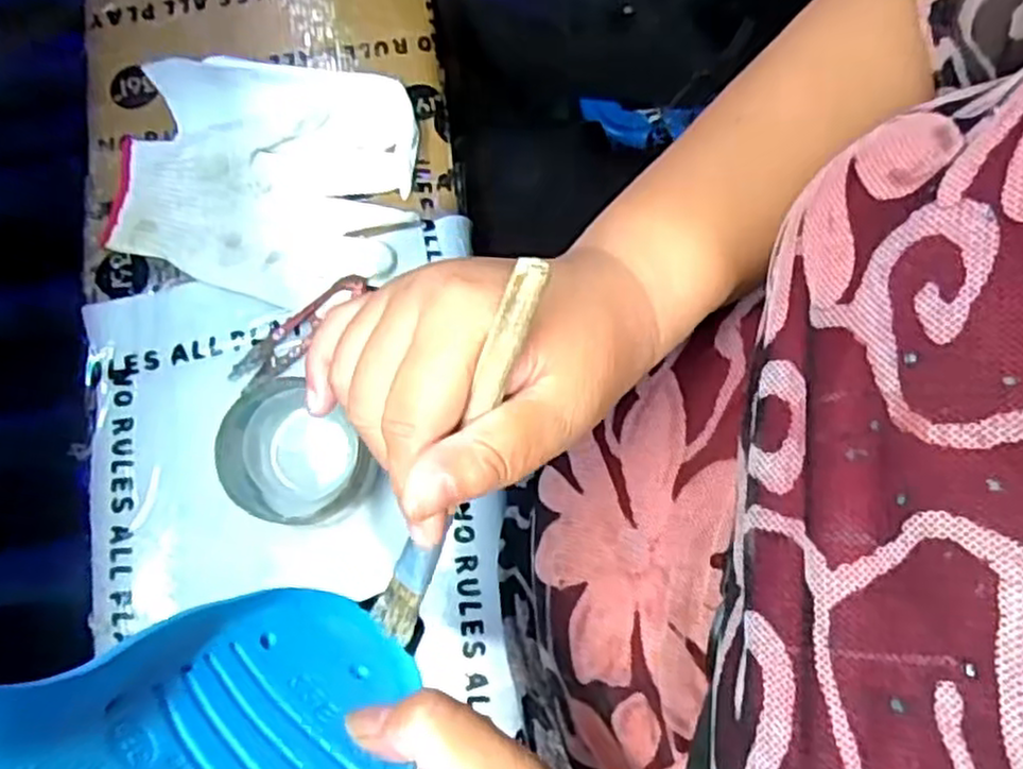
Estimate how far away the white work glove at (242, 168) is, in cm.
50.1
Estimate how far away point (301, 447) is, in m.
0.417
